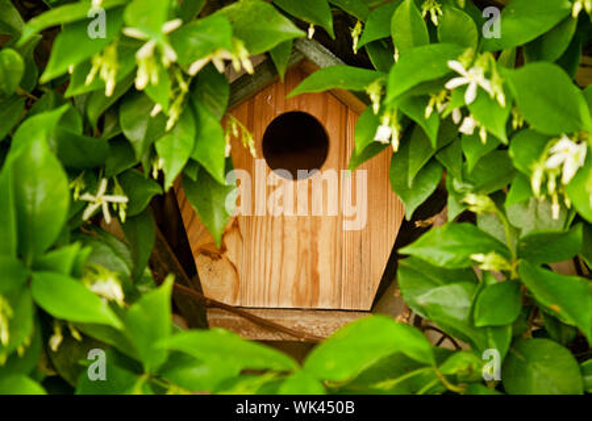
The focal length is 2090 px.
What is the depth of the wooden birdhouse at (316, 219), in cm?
116.6
